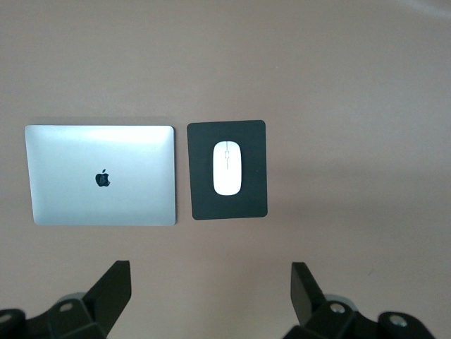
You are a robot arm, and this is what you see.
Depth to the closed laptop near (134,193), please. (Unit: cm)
approx. 57.9 cm
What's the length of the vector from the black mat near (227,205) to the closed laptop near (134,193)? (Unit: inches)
approx. 7.9 in
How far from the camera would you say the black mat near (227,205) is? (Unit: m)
approx. 0.595 m
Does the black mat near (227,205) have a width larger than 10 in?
no
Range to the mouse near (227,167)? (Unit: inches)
approx. 22.2 in
